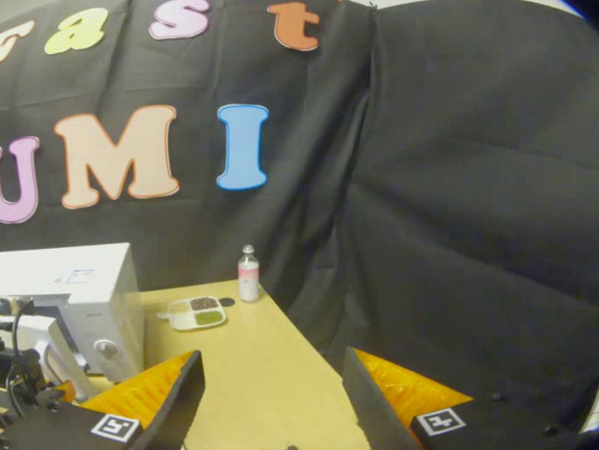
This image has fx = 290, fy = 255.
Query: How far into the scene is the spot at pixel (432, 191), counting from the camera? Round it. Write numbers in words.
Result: Twenty-eight inches
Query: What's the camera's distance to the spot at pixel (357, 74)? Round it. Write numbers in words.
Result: Thirty-four inches
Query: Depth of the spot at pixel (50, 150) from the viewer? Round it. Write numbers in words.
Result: Twenty-one inches
